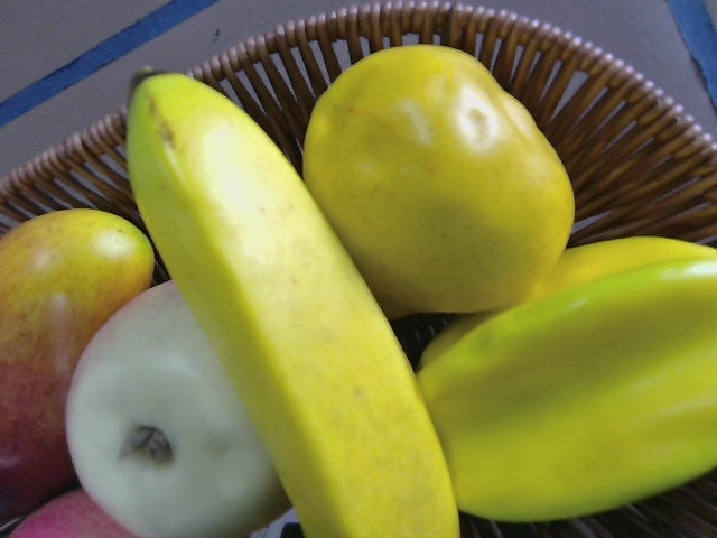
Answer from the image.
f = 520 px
How far is the stubby yellow fruit located at x=434, y=174 from the basket located at x=639, y=157 (millimeters)? Leave out the unit.
Answer:
75
Any idea how wide the stubby yellow fruit located at x=434, y=174 is (millimeters)? Leave out the unit.
Answer:
56
Say the depth of the stubby yellow fruit located at x=434, y=174. (in millimeters) Leave out the unit.
Answer:
114
